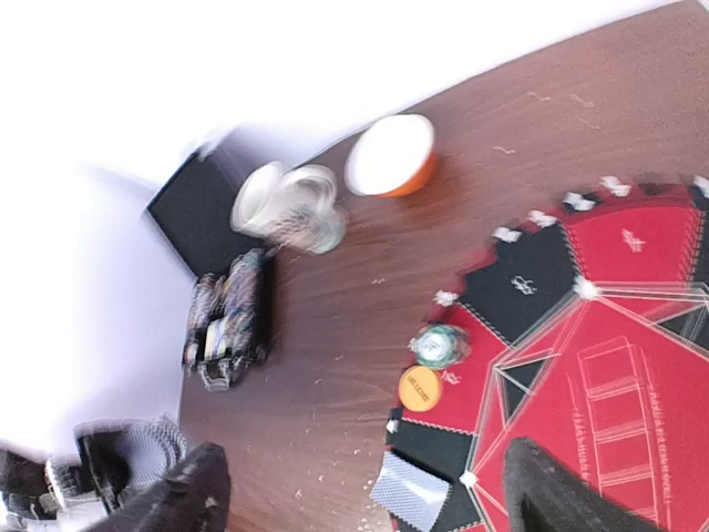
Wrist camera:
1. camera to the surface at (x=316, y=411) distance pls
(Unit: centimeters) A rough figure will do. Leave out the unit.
47
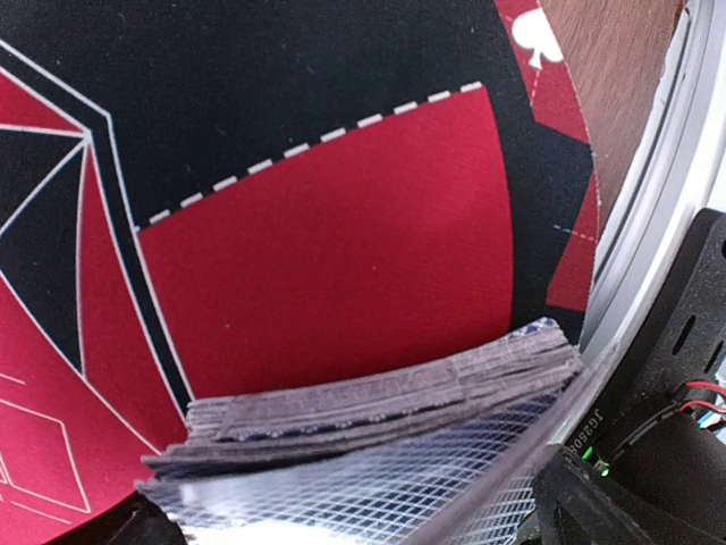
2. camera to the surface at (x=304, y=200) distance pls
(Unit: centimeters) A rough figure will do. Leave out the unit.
7
